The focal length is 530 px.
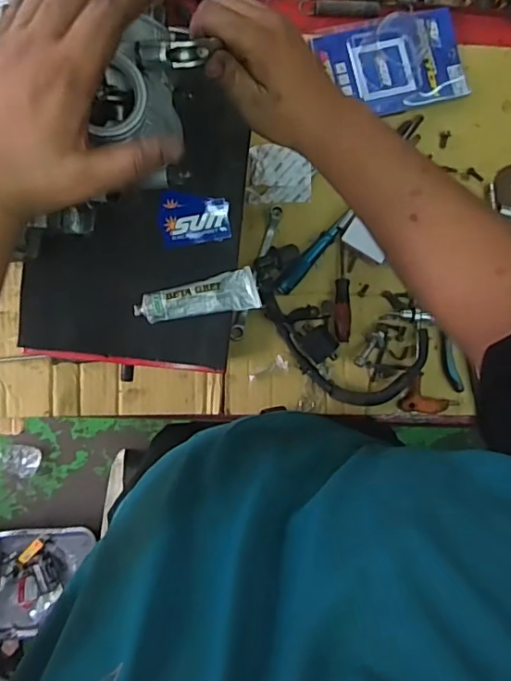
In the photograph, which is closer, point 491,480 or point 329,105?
point 491,480

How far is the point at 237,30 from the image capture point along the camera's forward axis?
0.374m

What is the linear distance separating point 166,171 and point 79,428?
3.798ft

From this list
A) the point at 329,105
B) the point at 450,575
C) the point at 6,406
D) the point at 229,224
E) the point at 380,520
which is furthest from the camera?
the point at 6,406

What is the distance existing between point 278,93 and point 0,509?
1.423m

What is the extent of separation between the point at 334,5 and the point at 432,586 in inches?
29.84

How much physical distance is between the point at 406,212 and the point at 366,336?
371mm

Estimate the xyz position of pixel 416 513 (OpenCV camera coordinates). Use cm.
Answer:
(8.1, 8.8, 26.6)

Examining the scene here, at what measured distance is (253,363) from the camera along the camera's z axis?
0.743 metres

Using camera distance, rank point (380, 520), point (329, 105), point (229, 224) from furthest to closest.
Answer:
1. point (229, 224)
2. point (329, 105)
3. point (380, 520)

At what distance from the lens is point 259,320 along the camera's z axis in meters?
0.736

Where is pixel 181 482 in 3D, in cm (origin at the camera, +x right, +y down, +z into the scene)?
(-5.2, 10.0, 36.9)

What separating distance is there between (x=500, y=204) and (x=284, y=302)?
0.342 metres

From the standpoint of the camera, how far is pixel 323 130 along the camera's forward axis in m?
0.410

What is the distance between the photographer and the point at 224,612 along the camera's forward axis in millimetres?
243

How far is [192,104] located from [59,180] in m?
0.287

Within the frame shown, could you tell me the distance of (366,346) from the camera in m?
0.746

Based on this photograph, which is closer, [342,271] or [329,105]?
[329,105]

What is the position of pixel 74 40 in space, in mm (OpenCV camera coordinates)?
(-96, -160, 280)

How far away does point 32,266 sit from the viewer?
21.83 inches

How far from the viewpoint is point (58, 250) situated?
552 millimetres

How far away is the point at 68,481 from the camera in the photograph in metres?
1.437

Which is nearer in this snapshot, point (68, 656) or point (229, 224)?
point (68, 656)
